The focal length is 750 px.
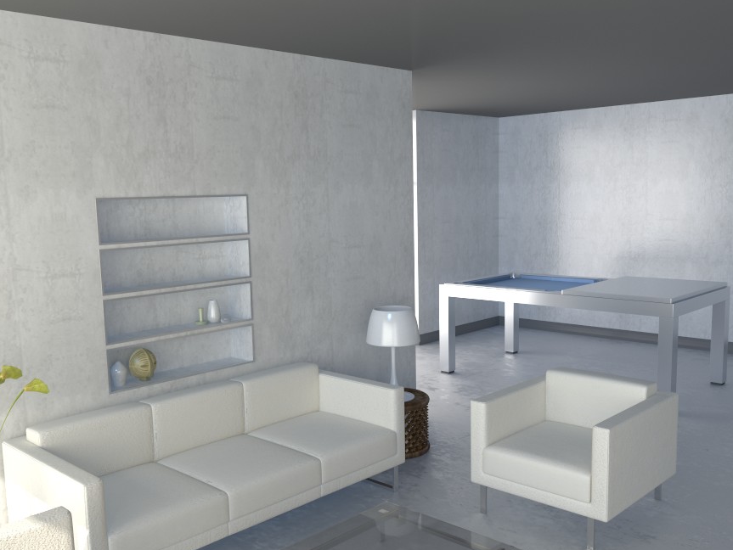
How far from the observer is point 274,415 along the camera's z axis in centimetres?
426

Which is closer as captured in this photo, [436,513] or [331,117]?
[436,513]

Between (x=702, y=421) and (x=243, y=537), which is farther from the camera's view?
(x=702, y=421)

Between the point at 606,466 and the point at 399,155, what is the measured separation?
268 centimetres

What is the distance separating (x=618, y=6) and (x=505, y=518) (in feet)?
8.38

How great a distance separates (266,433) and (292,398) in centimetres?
33

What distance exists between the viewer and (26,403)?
3459 millimetres

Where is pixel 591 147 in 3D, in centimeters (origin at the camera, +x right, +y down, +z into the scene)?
(244, -138, 828)

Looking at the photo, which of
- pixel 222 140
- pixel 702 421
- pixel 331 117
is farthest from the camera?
pixel 702 421

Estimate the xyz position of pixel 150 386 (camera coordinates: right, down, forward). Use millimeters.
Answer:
(-1140, 590, 3937)

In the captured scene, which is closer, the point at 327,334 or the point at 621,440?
the point at 621,440

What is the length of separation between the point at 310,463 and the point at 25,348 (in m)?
1.44

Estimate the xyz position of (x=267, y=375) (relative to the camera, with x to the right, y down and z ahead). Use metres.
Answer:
(-0.56, 0.57, 4.23)

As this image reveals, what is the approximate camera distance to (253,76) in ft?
14.2

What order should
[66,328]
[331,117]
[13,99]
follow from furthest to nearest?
[331,117], [66,328], [13,99]

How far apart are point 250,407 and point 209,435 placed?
0.29m

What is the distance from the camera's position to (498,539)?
11.8 feet

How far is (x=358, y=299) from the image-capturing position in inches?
199

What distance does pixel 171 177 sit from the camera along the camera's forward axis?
3957 mm

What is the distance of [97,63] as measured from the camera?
143 inches

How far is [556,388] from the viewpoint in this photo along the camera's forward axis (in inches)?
165

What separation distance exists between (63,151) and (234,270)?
127 centimetres

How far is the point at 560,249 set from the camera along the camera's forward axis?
8649 mm
